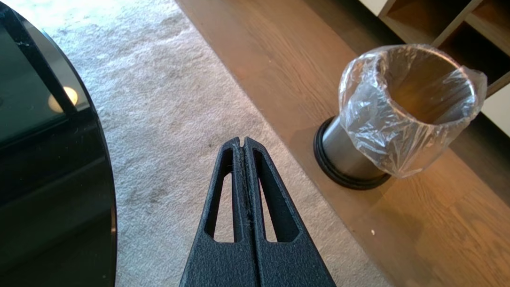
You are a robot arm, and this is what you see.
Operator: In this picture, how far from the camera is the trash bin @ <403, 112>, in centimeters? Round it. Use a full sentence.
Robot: The camera is separated from the trash bin @ <403, 112> by 55 cm.
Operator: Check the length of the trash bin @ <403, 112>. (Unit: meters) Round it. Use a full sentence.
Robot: Judging from the image, the trash bin @ <403, 112> is about 0.36 m long.
